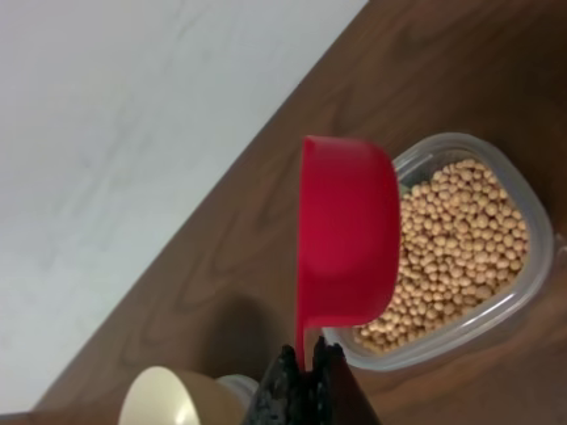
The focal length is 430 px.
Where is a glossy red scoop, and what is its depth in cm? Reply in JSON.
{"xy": [347, 260], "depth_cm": 9.1}
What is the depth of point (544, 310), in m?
0.270
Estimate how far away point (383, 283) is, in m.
0.094
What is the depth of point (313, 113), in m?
0.456
